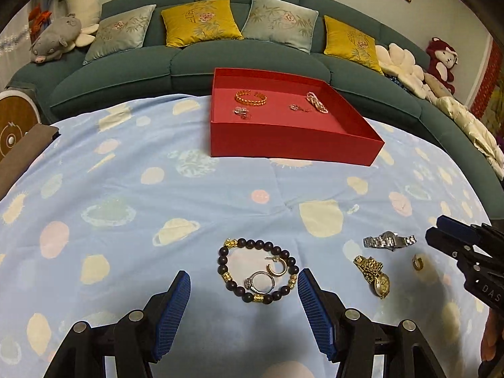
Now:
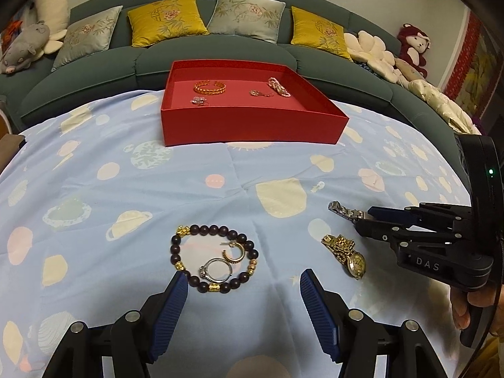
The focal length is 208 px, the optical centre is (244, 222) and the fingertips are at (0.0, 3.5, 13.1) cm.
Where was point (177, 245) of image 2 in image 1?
[224, 257]
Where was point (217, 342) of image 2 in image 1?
[255, 348]
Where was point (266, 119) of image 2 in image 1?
[311, 139]
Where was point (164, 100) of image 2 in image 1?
[210, 109]
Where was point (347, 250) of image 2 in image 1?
[376, 271]
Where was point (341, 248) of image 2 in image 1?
[371, 269]
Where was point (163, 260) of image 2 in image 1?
[210, 269]
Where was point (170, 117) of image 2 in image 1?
[220, 129]
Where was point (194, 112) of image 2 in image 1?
[242, 125]
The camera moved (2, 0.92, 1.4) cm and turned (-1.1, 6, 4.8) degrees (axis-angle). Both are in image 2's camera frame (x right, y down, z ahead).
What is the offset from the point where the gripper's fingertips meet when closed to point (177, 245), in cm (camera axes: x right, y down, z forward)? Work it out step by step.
In image 1: (224, 257)
Lens distortion: too large to triangulate
Depth by eye ≈ 15.3 cm
Right of the camera ≈ -5.2 cm
Down from the camera ≈ 1.8 cm
From the fingertips = (right, down, depth) - fingertips = (-5.2, 1.8, 15.3) - (0.0, 3.5, 13.1) = (-5.2, -1.7, 2.2) cm
Between the fingers? no
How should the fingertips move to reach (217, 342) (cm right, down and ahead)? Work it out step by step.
In image 1: (255, 348)
Lens distortion: too large to triangulate
Depth by eye ≈ 12.2 cm
Right of the camera ≈ -1.8 cm
Down from the camera ≈ 8.1 cm
From the fingertips = (right, down, depth) - fingertips = (-1.8, 8.1, 12.2) - (0.0, 3.5, 13.1) = (-1.8, 4.6, -0.9) cm
Between the fingers? no
